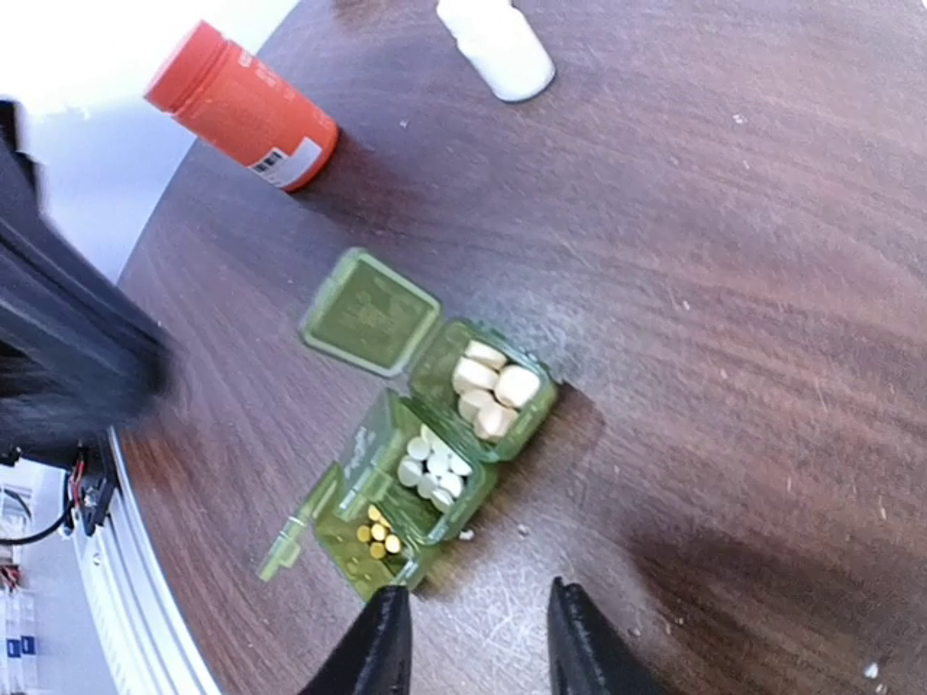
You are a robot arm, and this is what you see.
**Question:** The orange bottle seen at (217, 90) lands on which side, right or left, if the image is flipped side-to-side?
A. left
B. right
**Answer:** B

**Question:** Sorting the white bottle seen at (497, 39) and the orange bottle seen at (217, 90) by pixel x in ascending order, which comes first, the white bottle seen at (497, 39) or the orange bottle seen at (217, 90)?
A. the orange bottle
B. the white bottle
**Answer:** A

